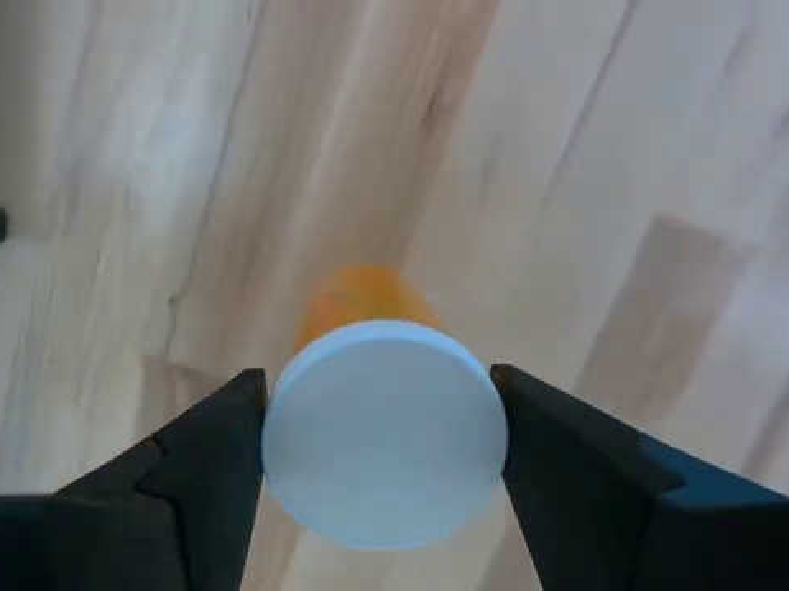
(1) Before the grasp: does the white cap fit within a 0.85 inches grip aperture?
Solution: no
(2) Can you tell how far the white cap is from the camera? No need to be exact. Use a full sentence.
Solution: The distance between the lens and the white cap is 4 inches.
